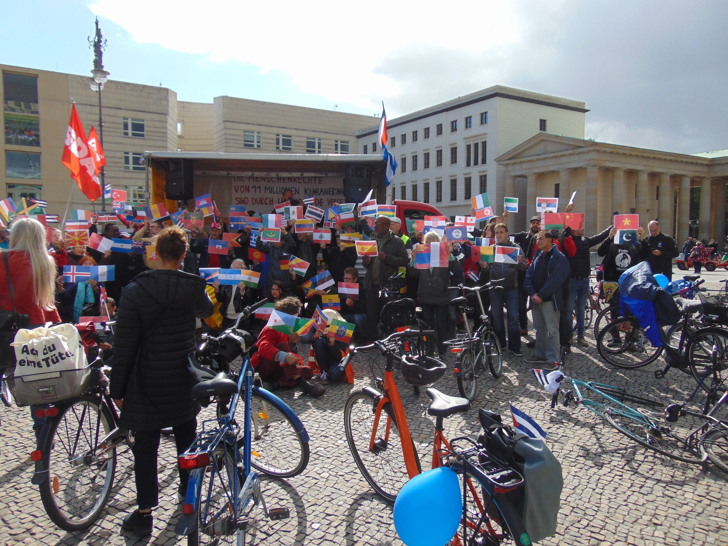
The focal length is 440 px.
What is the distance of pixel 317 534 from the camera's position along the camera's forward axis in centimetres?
289

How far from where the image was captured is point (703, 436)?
3744mm

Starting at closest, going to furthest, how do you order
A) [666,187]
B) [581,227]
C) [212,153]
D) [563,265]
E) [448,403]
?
[448,403]
[563,265]
[581,227]
[212,153]
[666,187]

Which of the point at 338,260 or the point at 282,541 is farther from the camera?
the point at 338,260

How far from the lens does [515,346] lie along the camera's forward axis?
7102 mm

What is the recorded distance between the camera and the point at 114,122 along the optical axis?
41719 mm

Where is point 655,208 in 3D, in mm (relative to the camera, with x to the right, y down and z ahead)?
(35051, -7764, 52781)

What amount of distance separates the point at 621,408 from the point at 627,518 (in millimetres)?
1604

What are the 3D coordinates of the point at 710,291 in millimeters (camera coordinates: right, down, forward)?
(7229, 390, 9156)

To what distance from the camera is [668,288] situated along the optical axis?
6344 millimetres

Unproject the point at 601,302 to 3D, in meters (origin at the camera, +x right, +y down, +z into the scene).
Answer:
(5.34, 0.67, 9.89)

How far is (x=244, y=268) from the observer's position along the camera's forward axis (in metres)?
8.34

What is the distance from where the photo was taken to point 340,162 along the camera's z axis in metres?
9.67

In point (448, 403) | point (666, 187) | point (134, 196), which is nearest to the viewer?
point (448, 403)

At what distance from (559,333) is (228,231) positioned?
738 centimetres

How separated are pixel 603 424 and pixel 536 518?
306 cm

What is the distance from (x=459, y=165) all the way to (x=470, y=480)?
62810 millimetres

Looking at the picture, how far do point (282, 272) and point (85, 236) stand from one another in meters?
3.77

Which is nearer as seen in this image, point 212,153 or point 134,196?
point 212,153

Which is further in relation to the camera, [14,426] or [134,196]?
[134,196]

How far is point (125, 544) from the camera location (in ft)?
9.20

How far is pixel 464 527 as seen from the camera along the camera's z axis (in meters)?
2.27

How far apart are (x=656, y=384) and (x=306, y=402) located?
4534 millimetres
